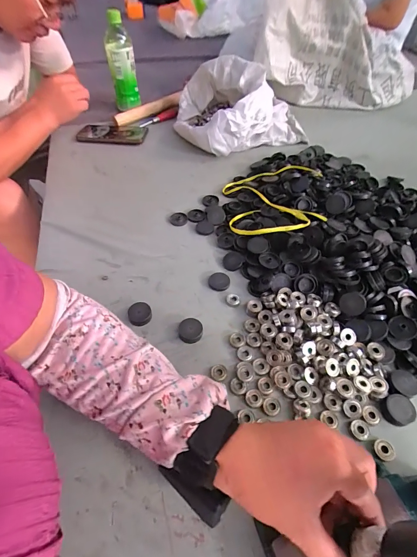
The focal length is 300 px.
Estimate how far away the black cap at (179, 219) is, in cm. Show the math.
Edge pixels: (168, 219), (187, 219)
Physical size ≈ 3.6 cm
Apparent size = 187 - 168 = 19 px
Distance from the camera = focal length · physical size / apparent size = 300 · 3.6 / 19 = 56.8 cm
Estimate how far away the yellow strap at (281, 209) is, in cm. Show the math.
Edge pixels: (223, 195), (322, 175)
Physical size ≈ 18.7 cm
Apparent size = √((322 - 223)² + (195 - 175)²) = 101 px
Distance from the camera = focal length · physical size / apparent size = 300 · 18.7 / 101 = 55.5 cm
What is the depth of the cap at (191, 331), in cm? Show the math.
Edge pixels: (190, 318), (190, 344)
Physical size ≈ 3.6 cm
Apparent size = 344 - 318 = 26 px
Distance from the camera = focal length · physical size / apparent size = 300 · 3.6 / 26 = 41.5 cm
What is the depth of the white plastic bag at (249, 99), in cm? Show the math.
Edge pixels: (174, 129), (303, 130)
Physical size ≈ 30.6 cm
Apparent size = √((303 - 174)² + (130 - 129)²) = 129 px
Distance from the camera = focal length · physical size / apparent size = 300 · 30.6 / 129 = 71.2 cm
